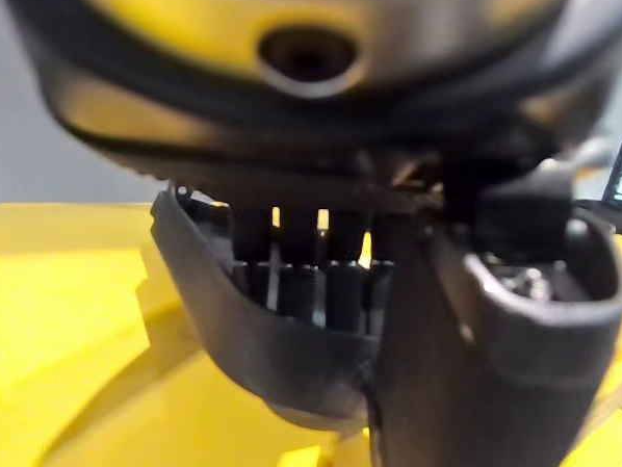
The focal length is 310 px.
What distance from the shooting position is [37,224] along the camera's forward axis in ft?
1.037

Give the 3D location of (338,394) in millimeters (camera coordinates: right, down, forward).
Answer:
(9, 50, 95)

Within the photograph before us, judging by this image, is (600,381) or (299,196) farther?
(299,196)

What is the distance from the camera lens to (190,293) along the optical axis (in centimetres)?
10.9

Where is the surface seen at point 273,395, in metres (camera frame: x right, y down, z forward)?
(-0.012, 0.051, 0.095)

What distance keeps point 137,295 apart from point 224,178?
0.625ft

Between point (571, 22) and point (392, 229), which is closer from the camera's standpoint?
point (571, 22)

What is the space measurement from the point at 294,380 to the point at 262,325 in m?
0.020

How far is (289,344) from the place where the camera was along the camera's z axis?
0.293ft

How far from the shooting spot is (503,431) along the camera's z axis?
4.3 centimetres

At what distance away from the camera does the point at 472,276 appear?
4.2 cm

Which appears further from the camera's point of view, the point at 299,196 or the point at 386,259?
the point at 386,259

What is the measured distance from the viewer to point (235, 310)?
3.70 inches

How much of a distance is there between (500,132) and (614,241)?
0.071 feet

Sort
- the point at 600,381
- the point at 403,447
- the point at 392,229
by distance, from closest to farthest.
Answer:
the point at 600,381 < the point at 403,447 < the point at 392,229

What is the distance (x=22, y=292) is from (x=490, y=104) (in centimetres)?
27.3

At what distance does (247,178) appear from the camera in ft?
0.198

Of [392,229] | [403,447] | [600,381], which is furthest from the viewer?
[392,229]

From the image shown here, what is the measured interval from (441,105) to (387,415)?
62 millimetres

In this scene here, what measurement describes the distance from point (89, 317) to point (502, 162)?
0.224 meters

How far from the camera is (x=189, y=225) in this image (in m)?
0.106

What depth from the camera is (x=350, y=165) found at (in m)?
0.055

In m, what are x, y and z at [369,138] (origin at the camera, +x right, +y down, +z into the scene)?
(0.009, -0.015, 0.050)
